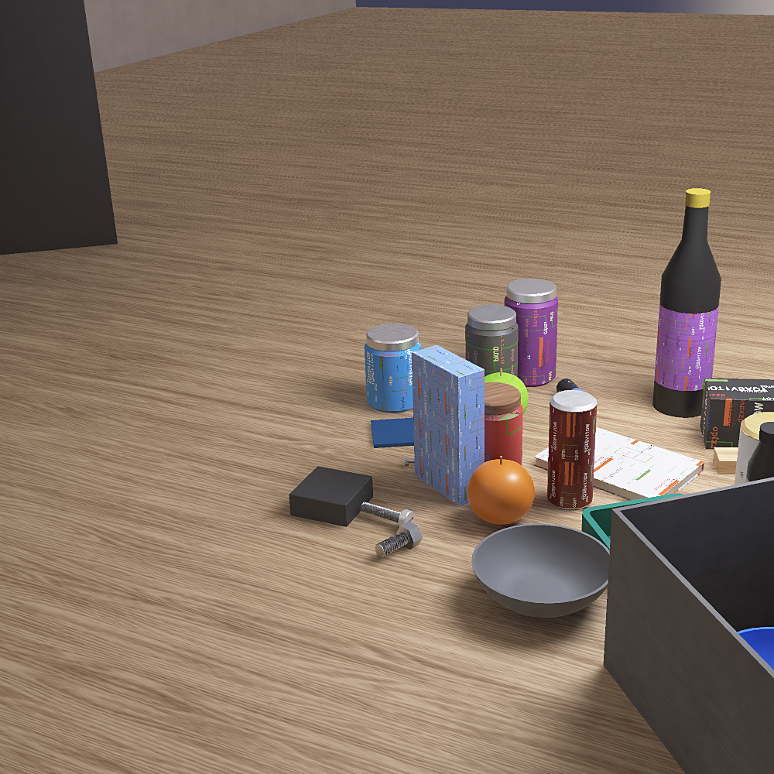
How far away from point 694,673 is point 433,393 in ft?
1.684

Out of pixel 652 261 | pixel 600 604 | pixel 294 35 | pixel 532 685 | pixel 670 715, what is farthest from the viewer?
pixel 294 35

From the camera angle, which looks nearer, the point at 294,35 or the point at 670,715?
the point at 670,715

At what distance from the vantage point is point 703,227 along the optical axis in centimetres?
143.8

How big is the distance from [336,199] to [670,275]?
126.0cm

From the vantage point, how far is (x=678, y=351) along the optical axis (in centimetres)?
148.8

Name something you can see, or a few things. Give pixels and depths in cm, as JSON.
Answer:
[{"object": "tile", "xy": [392, 433], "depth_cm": 150.2}, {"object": "box", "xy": [330, 496], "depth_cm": 130.8}]

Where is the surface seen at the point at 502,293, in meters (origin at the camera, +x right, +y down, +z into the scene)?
(0.203, -0.164, 1.986)

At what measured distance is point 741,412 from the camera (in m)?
1.412

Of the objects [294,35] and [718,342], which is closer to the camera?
[718,342]

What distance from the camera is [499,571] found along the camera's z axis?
1187mm

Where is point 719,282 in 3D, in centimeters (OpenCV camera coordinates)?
(42.9, -13.4, 146.0)

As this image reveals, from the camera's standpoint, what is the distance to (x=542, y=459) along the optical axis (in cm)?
140.5

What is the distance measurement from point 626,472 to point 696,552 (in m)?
0.336

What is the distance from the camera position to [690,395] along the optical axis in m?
1.510

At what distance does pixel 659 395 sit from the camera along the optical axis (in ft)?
5.036

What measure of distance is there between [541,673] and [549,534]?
192 millimetres

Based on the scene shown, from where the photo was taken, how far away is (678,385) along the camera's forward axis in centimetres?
150.6
